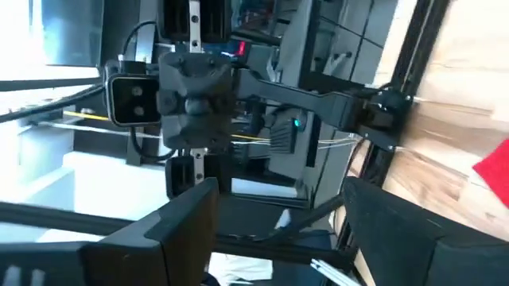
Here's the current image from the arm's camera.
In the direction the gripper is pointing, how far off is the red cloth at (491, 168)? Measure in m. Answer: That'd be 0.221 metres.
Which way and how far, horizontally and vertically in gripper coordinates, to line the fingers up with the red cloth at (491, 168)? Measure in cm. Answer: Move the gripper 30.9 centimetres to the right and 9.9 centimetres down.
